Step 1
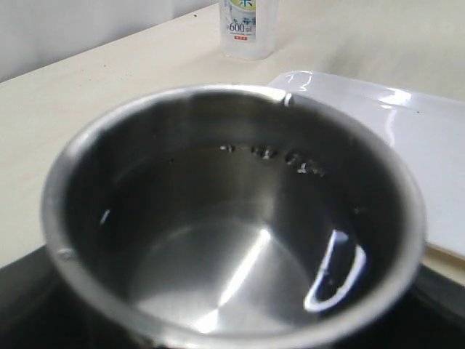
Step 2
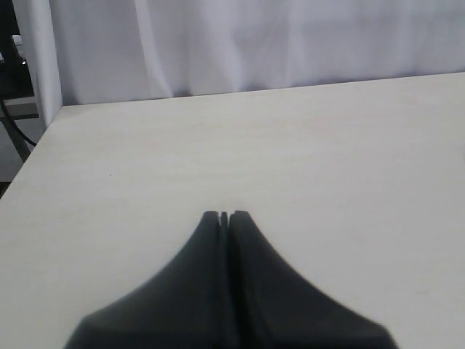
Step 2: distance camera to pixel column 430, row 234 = 36cm
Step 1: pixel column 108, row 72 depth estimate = 41cm
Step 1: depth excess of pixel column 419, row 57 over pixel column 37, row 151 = 16cm
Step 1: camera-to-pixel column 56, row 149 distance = 28cm
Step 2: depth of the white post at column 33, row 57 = 62cm
